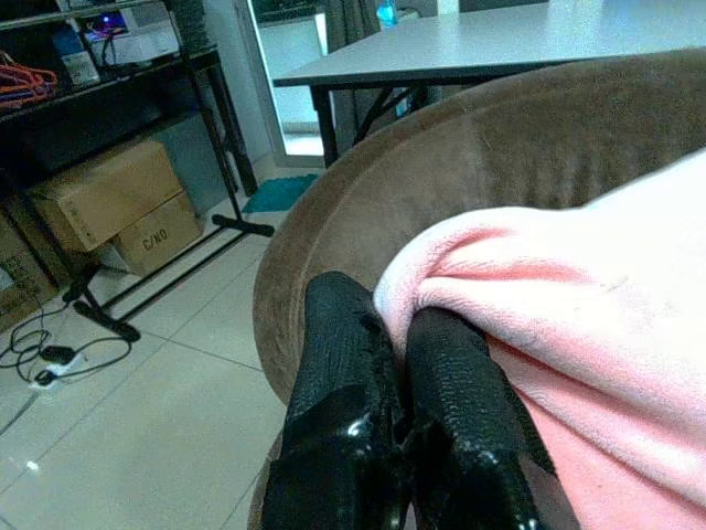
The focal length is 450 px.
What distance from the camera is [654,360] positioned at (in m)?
0.075

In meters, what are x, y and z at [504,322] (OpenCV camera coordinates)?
(0.026, 0.011, 0.078)

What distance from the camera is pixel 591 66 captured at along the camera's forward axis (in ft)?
1.857

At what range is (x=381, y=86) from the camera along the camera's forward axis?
2.656 ft

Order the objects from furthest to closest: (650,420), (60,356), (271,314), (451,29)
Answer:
(60,356) > (451,29) > (271,314) > (650,420)

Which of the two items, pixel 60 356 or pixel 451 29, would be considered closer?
pixel 451 29

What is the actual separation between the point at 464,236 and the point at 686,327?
41 mm

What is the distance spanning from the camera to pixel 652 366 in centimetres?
7.5

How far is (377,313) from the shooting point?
0.075 m

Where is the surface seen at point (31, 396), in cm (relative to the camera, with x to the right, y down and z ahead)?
(-93.6, 39.4, 128.6)

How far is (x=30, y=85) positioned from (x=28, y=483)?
0.977m

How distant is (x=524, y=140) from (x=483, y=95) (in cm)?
9.3

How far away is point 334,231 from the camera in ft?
1.762

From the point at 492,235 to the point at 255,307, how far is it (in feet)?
1.619

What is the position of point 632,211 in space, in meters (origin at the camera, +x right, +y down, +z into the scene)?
(0.059, -0.011, 0.094)

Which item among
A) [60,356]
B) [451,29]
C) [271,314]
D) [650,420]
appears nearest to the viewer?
[650,420]

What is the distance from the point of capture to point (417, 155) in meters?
0.571

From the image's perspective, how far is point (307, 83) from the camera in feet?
2.795

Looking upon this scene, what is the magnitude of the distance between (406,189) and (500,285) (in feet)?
1.613

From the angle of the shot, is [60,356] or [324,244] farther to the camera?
[60,356]

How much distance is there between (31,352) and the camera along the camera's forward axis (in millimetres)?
1451

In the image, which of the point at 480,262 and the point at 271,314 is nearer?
the point at 480,262

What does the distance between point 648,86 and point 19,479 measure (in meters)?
1.454
